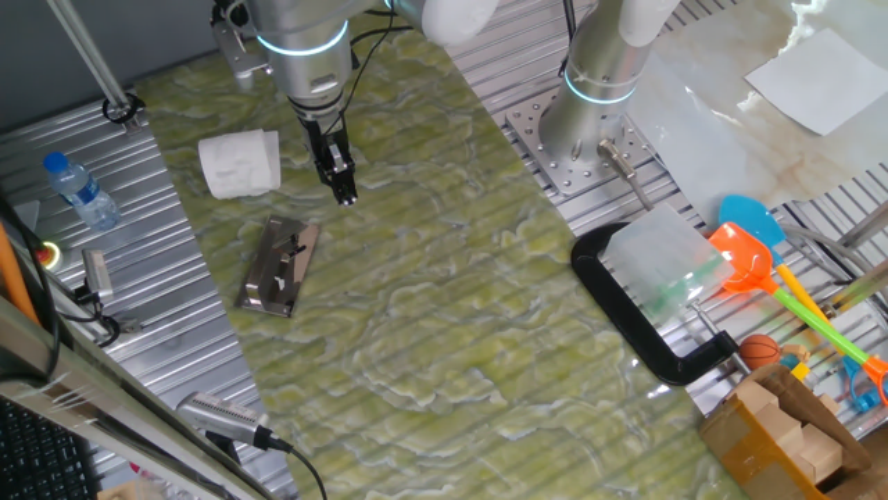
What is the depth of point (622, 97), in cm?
108.4
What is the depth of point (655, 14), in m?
0.92
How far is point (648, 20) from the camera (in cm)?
92.0
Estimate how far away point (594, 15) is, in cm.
97.1
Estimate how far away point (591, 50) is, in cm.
100.3
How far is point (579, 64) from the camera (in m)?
1.04
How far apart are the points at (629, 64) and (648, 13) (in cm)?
11.2
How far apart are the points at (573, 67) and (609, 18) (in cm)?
13.0
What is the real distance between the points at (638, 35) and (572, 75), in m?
0.15
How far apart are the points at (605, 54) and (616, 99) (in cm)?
10.7
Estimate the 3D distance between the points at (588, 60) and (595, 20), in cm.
6.8
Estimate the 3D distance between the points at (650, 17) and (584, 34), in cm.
11.6
